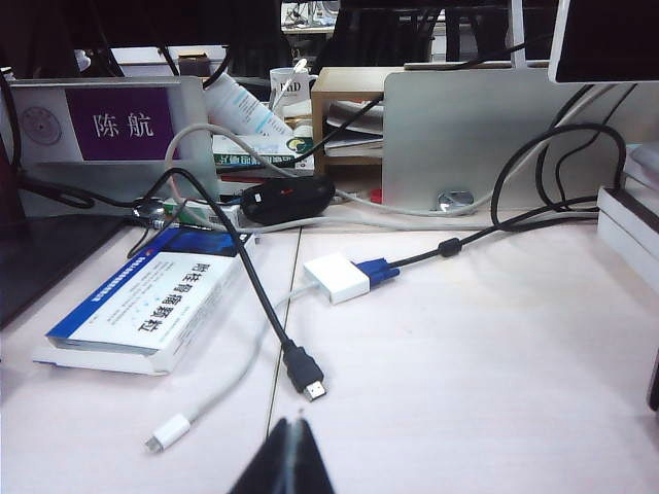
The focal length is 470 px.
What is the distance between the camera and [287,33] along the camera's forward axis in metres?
2.86

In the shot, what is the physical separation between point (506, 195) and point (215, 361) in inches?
14.93

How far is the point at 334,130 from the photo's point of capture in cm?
57.4

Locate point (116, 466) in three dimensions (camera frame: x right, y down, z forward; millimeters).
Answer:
(-126, 124, 266)

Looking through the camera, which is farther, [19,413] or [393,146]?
[393,146]

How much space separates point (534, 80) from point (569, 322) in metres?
0.26

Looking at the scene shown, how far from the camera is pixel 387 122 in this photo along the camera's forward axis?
1.694 ft

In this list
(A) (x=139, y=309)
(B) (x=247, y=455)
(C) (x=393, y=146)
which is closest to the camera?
(B) (x=247, y=455)

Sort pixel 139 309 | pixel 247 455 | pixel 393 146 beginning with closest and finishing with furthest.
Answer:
pixel 247 455, pixel 139 309, pixel 393 146

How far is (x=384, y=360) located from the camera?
33.9 cm

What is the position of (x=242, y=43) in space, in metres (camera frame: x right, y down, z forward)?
(-0.118, -0.252, 0.579)

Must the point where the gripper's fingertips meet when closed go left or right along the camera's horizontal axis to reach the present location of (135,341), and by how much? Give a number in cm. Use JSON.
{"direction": "left", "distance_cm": 13.4}

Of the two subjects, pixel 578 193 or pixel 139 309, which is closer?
pixel 139 309

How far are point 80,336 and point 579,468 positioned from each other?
1.092 feet

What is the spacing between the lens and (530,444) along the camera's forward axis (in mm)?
274

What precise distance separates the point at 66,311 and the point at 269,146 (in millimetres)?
295

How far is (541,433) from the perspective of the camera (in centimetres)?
28.1

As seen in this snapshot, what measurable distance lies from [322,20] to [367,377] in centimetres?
291.9

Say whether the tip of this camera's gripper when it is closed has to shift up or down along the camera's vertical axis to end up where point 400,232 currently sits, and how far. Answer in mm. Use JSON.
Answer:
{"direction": "up", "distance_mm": 56}

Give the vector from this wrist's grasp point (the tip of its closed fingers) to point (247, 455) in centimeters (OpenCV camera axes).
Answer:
(-4.3, 8.2, 17.7)

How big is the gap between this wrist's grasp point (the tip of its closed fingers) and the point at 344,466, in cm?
18.9

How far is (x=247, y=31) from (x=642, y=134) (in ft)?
1.51

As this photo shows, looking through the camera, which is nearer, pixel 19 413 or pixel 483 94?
pixel 19 413

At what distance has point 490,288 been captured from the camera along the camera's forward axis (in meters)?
0.42

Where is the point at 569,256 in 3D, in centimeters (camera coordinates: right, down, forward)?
(23.0, 0.8, 46.6)

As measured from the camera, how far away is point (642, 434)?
10.94 inches

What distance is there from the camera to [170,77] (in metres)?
0.49
